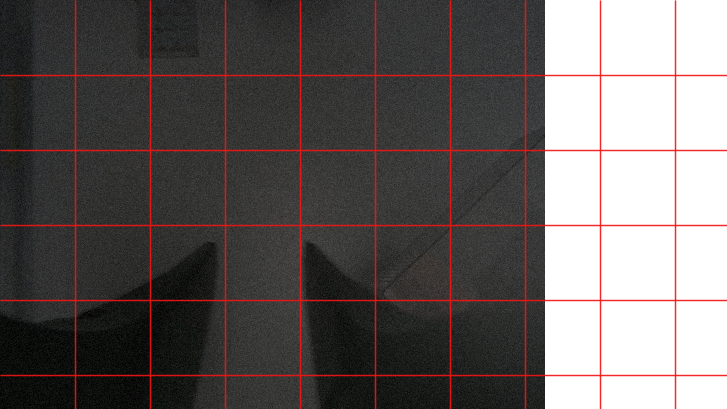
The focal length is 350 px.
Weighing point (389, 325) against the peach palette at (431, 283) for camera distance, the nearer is point (389, 325).
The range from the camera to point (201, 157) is 381 mm.
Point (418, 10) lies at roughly 447 mm from the camera.
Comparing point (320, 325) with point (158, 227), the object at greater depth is point (158, 227).
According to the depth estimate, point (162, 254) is 357 mm from the camera.
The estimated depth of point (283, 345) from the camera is 354 mm.
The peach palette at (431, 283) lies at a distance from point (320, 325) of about 253 mm.
